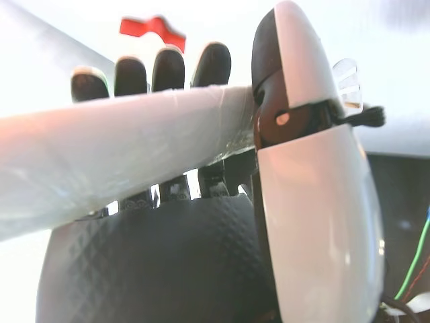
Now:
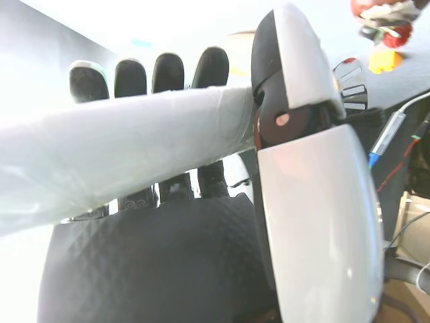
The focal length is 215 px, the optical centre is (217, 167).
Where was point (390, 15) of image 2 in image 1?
out of view
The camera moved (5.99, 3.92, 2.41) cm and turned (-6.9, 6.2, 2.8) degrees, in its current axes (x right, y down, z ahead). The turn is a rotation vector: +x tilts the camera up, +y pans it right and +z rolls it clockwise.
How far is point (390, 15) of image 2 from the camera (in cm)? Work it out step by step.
Match in image 1: out of view, so can't triangulate
Depth by eye ≈ 14.7 cm
